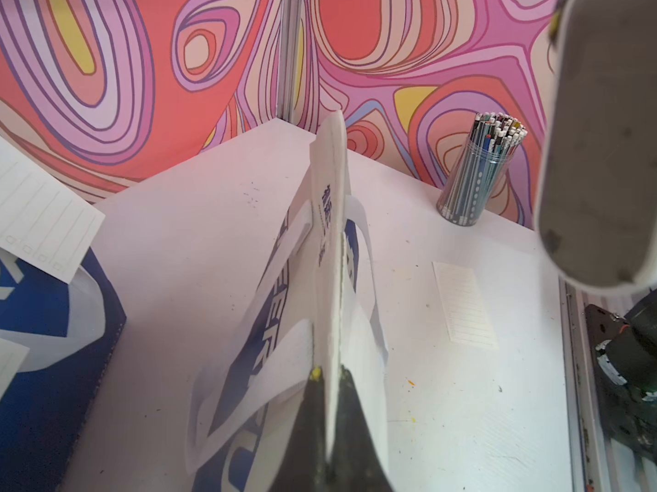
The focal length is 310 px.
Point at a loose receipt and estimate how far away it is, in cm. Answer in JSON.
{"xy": [464, 309], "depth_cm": 45.5}
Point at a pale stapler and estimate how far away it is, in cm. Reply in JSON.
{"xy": [627, 107], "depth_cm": 5.8}
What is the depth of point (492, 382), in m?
0.378
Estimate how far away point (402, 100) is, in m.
0.701
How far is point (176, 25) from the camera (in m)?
0.527
